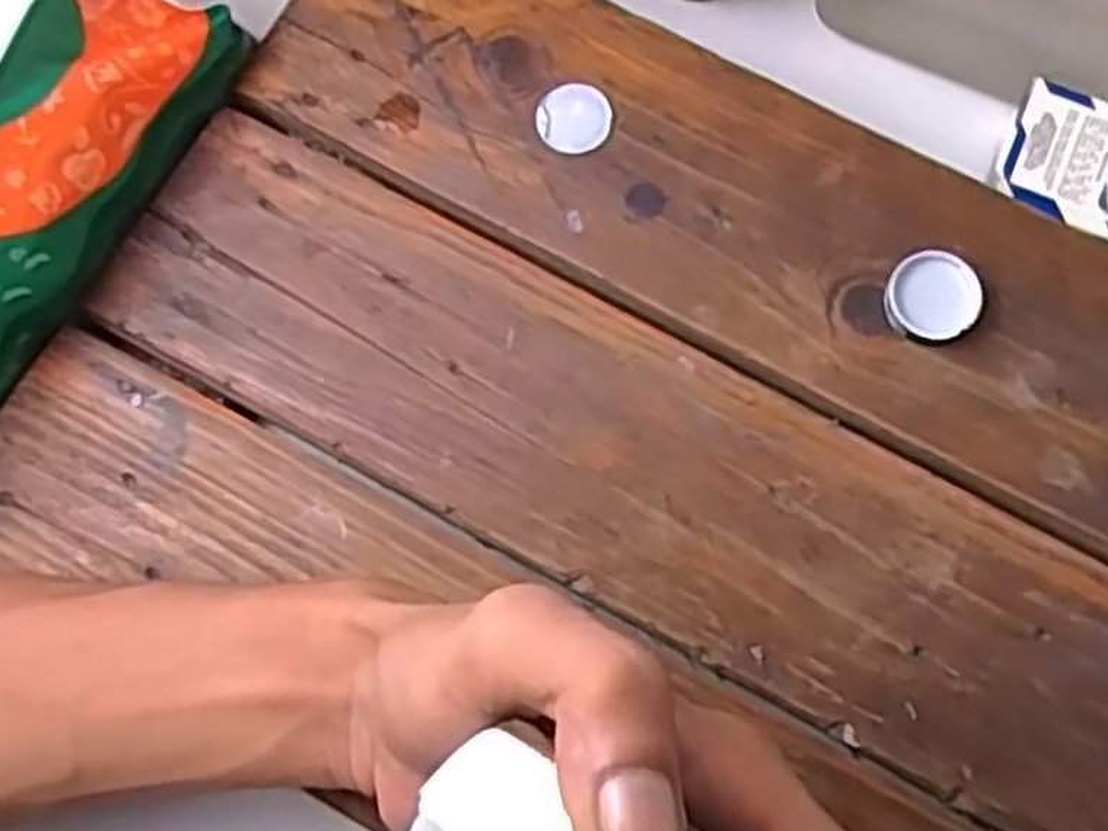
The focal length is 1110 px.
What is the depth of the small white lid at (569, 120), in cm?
39.5
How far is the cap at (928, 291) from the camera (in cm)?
37.3
